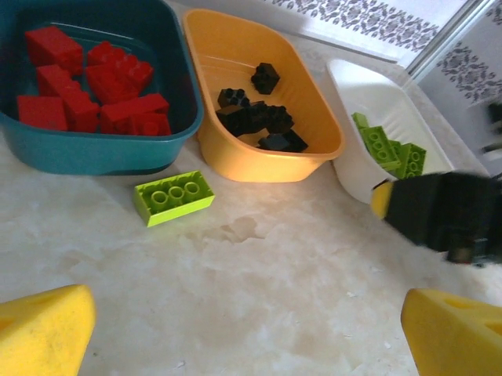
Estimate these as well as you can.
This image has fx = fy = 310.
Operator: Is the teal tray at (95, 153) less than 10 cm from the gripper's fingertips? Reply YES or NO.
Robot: NO
